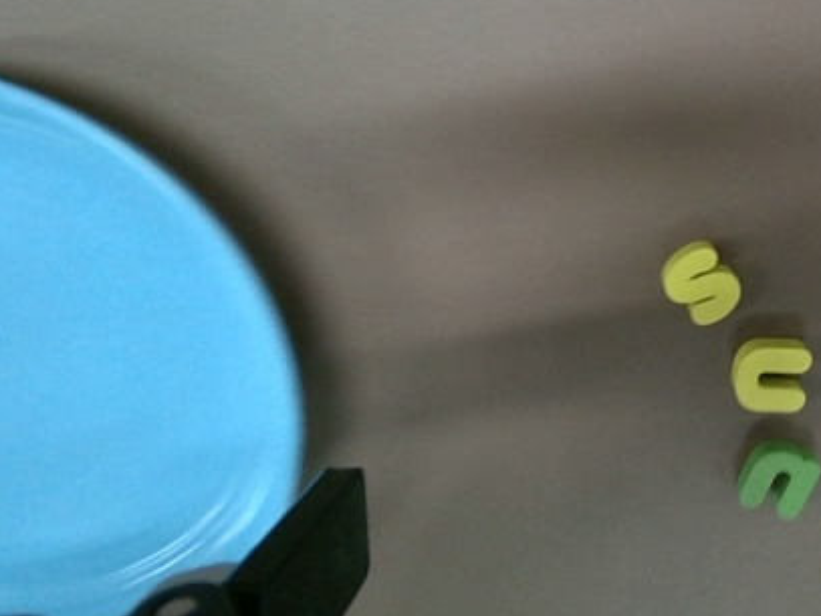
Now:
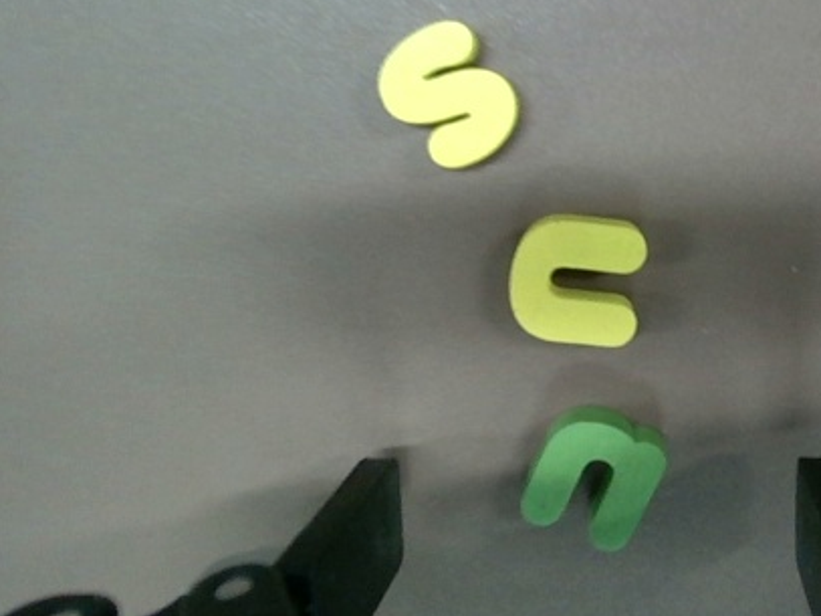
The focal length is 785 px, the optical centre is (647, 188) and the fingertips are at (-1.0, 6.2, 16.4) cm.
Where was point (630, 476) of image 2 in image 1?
[800, 479]
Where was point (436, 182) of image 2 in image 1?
[692, 327]
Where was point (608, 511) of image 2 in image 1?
[787, 498]
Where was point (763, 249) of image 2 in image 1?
out of view
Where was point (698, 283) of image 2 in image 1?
out of view
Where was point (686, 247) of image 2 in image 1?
out of view
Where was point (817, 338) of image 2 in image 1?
out of view
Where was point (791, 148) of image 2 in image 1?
out of view
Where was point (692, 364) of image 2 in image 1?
out of view
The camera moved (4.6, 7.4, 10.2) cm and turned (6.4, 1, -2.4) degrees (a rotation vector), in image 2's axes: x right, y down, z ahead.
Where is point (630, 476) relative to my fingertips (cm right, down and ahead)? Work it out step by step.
Match in image 1: (800, 479)
Lens distortion: small
Corrected for the turn = (800, 479) rotated by (-6.4, -1, 2.4) degrees = (778, 589)
Parallax in x = 778 − 630 = 148 px
Pixels from centre = 778 − 647 = 131 px
Depth = (focal length × move right − pixels from centre × move ahead) ÷ parallax = (785 × 4.6 − 131 × 10.2) ÷ 148 = (3611 − 1336.2) ÷ 148 = 2274.8 ÷ 148 = 15.4 cm
Right of the camera = (x − centre x) × depth ÷ focal length = (630 − 647) × 15.4 ÷ 785 = -0.3 cm
Down from the camera = (y − centre y) × depth ÷ focal length = (476 − 188) × 15.4 ÷ 785 = 5.6 cm
From the fingertips = (right, down, depth) − fingertips = (-0.3, 5.6, 15.4) − (-1.0, 6.2, 16.4) = (0.7, -0.6, -1.0) cm
Between the fingers? yes
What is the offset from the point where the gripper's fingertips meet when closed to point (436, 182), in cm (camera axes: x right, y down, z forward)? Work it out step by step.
Match in image 1: (692, 327)
Lens distortion: small
Corrected for the turn = (692, 327) rotated by (-6.4, -1, 2.4) degrees = (671, 421)
Parallax in y = 421 − 182 = 239 px
Pixels from centre = 421 − 188 = 233 px
Depth = (focal length × move down − pixels from centre × move ahead) ÷ parallax = (785 × 7.4 − 233 × 10.2) ÷ 239 = (5809 − 2376.6) ÷ 239 = 3432.4 ÷ 239 = 14.4 cm
Right of the camera = (x − centre x) × depth ÷ focal length = (436 − 647) × 14.4 ÷ 785 = -3.9 cm
Down from the camera = (y − centre y) × depth ÷ focal length = (182 − 188) × 14.4 ÷ 785 = -0.1 cm
From the fingertips = (right, down, depth) − fingertips = (-3.9, -0.1, 14.4) − (-1.0, 6.2, 16.4) = (-2.9, -6.3, -2.0) cm
Between the fingers? no
